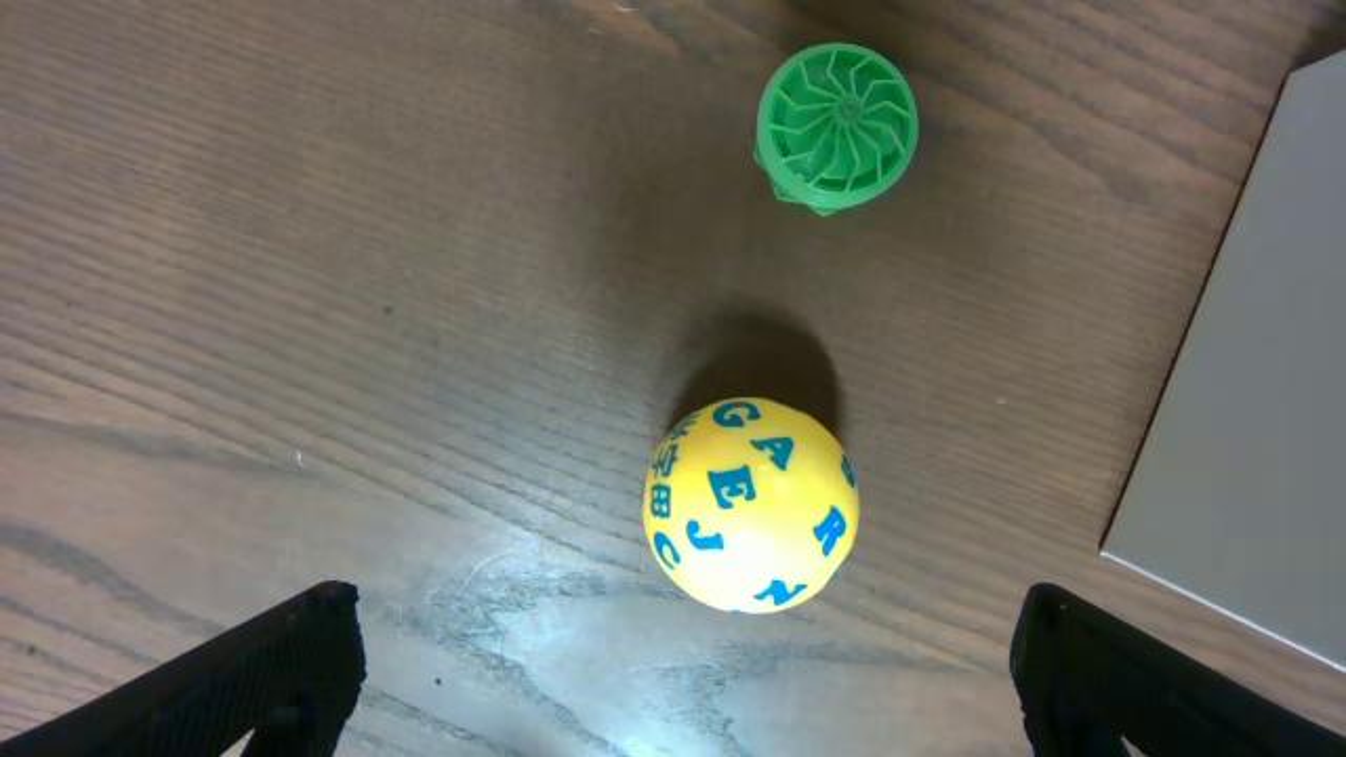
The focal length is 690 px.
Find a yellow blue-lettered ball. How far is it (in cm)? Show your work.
Location: (749, 482)
Edges: (644, 505), (859, 505)
Size in pixels = 859 - 644 = 215 px
Real size ≈ 6.2 cm
Depth = focal length × real size / size in pixels = 690 × 6.2 / 215 = 19.9 cm
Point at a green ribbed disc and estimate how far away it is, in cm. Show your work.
Location: (838, 129)
Edges: (757, 151), (912, 99)
Size in pixels = √((912 - 757)² + (151 - 99)²) = 163 px
Real size ≈ 5.2 cm
Depth = focal length × real size / size in pixels = 690 × 5.2 / 163 = 22.0 cm
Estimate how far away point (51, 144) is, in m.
0.236
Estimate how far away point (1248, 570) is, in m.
0.189
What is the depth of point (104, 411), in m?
0.241
